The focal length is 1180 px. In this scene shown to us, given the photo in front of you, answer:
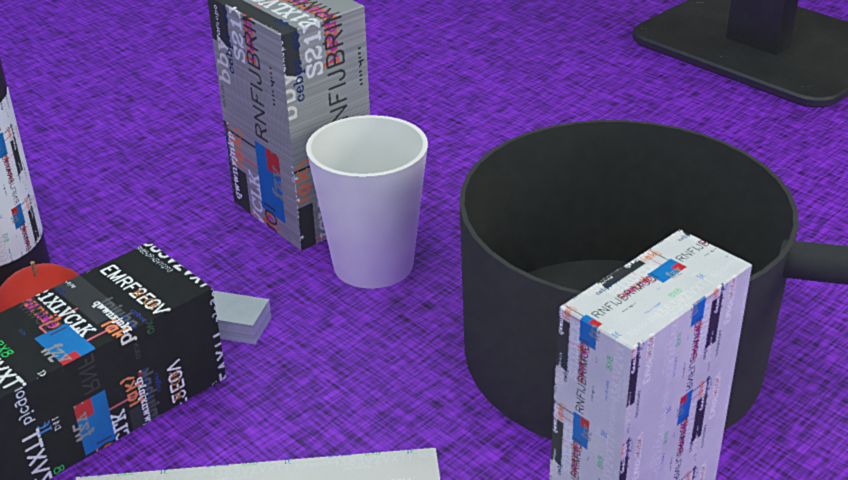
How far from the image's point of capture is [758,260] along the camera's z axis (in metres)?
0.757

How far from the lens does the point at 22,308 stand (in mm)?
698

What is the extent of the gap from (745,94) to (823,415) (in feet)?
1.377

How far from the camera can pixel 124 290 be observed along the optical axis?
2.333 ft

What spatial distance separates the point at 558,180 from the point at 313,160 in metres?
0.167

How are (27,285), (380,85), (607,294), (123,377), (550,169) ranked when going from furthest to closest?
(380,85) > (550,169) > (27,285) > (123,377) > (607,294)

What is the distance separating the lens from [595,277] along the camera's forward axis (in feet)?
2.718

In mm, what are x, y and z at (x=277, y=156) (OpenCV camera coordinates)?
(-105, -60, 840)

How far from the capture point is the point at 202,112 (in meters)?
1.050

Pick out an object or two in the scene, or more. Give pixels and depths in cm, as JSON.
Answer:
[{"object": "box", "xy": [285, 99], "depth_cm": 79.9}]

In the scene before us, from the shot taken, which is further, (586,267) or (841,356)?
(586,267)

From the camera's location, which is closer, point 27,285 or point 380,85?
point 27,285

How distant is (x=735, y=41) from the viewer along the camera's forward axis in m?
1.126

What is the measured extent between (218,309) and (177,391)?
77mm

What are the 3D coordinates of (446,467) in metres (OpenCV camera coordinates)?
(0.013, 0.132, 0.685)

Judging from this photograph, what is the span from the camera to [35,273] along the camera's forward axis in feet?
2.448

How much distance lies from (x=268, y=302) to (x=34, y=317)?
0.161 metres

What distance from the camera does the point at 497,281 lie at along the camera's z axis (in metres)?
0.667
